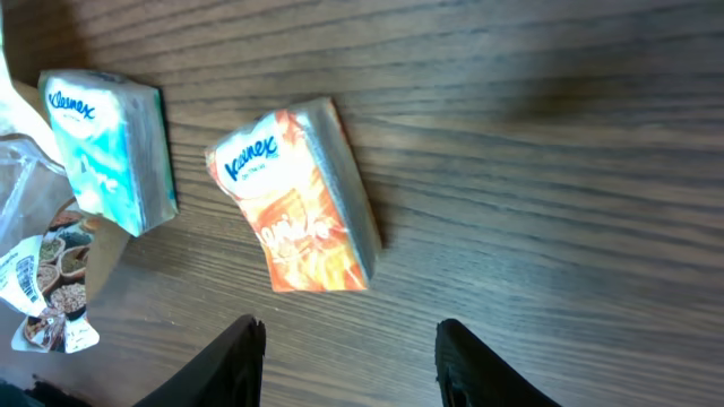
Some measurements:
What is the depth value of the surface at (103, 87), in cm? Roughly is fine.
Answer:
16
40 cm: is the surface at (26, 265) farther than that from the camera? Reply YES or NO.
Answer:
NO.
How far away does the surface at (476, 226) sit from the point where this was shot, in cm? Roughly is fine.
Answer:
14
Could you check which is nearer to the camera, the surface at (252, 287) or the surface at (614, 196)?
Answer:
surface at (614, 196)
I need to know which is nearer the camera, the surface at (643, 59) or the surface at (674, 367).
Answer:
surface at (643, 59)
